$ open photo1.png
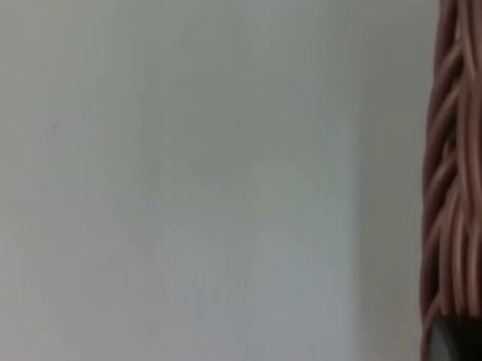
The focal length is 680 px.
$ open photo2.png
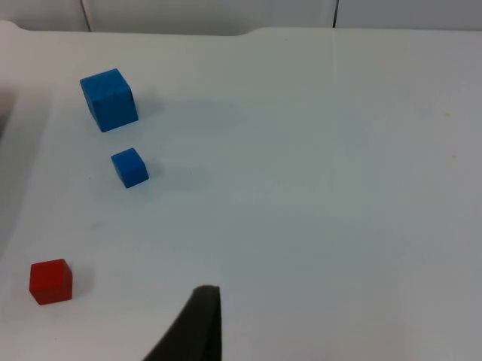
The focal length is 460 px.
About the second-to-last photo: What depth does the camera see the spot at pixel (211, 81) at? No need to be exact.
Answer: I'd estimate 23 centimetres.
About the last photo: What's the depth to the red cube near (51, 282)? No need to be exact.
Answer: 41 centimetres.
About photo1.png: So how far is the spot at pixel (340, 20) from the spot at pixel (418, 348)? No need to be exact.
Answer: roughly 14 centimetres
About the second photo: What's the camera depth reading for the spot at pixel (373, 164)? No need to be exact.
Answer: It's roughly 54 centimetres from the lens.
